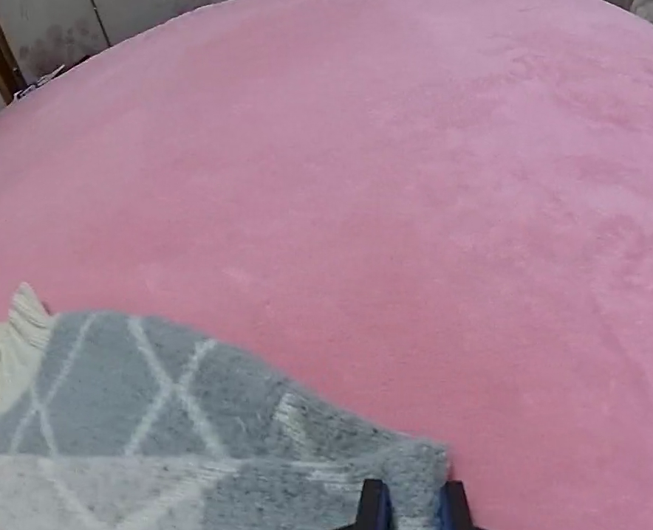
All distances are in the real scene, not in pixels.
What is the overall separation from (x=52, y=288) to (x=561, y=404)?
0.271 meters

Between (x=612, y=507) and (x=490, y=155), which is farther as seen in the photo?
(x=490, y=155)

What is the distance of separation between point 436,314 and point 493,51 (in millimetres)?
265

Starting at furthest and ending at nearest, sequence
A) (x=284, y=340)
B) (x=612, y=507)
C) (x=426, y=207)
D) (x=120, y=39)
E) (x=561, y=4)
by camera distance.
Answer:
(x=120, y=39) > (x=561, y=4) > (x=426, y=207) > (x=284, y=340) > (x=612, y=507)

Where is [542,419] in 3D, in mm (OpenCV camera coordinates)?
(61, 42, 112)

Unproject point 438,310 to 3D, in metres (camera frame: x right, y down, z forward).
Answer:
(0.037, 0.015, 0.148)

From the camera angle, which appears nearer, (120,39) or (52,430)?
(52,430)

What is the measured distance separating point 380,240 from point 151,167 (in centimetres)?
20.4

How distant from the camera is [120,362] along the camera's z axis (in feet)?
0.536

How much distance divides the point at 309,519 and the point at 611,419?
90 mm

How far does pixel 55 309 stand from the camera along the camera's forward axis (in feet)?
0.728

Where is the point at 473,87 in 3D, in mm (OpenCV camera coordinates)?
(87, -119, 266)

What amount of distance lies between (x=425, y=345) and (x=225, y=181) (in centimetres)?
16.0

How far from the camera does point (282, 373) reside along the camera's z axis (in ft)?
0.452

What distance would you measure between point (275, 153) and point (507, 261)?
0.502 feet

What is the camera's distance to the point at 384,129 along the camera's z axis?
24.6 centimetres

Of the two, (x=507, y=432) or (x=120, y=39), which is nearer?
(x=507, y=432)

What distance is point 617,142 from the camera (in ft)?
0.648

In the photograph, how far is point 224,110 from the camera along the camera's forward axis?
0.342 metres

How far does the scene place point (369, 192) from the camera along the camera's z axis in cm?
20.5

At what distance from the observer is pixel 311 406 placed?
0.410 ft

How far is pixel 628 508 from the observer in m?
0.086

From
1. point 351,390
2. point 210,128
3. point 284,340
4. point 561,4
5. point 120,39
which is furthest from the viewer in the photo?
point 120,39
